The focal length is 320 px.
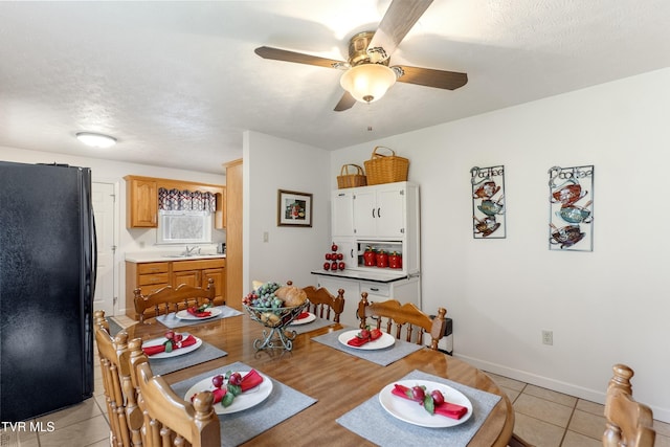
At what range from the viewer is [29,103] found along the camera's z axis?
8.71 feet

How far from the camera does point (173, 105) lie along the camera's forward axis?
2719mm

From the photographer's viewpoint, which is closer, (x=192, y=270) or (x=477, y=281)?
(x=477, y=281)

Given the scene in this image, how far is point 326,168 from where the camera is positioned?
4.21 metres

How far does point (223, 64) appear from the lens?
208cm

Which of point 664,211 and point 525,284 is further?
point 525,284

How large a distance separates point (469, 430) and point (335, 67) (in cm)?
171

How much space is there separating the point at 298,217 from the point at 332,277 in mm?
831

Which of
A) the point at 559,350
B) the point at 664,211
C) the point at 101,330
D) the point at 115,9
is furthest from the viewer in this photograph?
the point at 559,350

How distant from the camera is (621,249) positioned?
2.32m

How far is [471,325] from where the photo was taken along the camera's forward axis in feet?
9.91

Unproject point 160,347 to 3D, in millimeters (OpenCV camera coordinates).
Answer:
(-761, 539, 1404)

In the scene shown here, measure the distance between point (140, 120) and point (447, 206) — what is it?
3087 mm

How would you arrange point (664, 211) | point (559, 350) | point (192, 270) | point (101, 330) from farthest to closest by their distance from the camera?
point (192, 270) > point (559, 350) > point (664, 211) > point (101, 330)

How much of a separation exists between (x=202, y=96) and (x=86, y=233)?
1362 mm

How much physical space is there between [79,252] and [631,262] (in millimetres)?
4001

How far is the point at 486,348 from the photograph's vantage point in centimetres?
293

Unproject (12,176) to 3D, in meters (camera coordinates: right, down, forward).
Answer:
(-2.18, -0.32, 2.17)

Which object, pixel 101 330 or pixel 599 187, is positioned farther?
pixel 599 187

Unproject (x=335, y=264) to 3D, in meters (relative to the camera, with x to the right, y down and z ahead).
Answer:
(0.01, 0.47, 3.74)

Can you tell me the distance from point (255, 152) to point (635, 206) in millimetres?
3241

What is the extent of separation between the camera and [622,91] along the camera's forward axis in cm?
231

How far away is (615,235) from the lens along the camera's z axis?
7.68 ft
